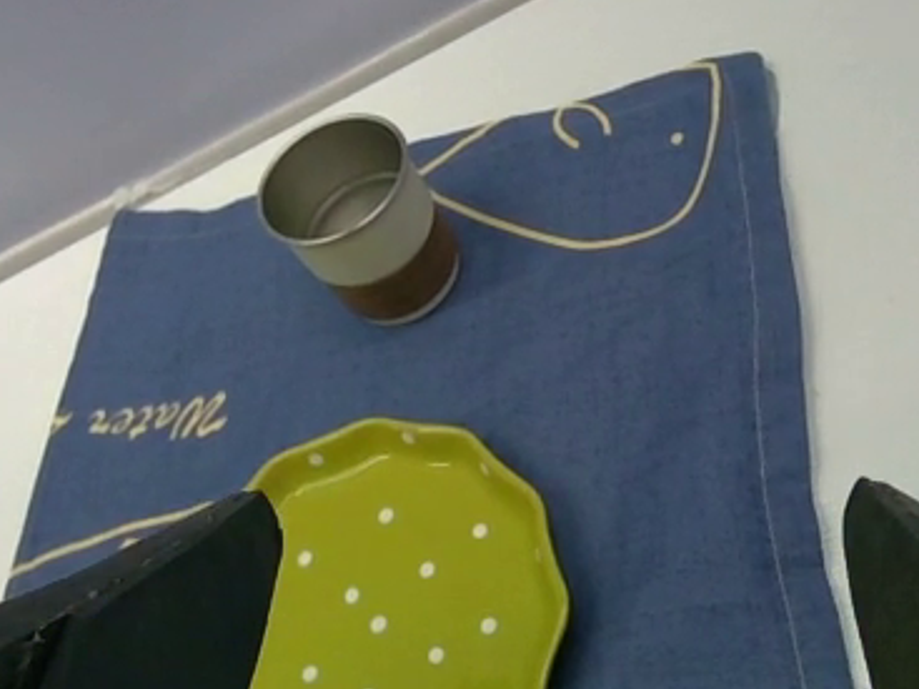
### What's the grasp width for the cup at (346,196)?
~68 mm

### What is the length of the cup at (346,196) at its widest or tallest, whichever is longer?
~103 mm

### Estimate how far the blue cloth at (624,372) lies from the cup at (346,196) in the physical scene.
~173 mm

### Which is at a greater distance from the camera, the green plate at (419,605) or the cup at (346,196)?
the cup

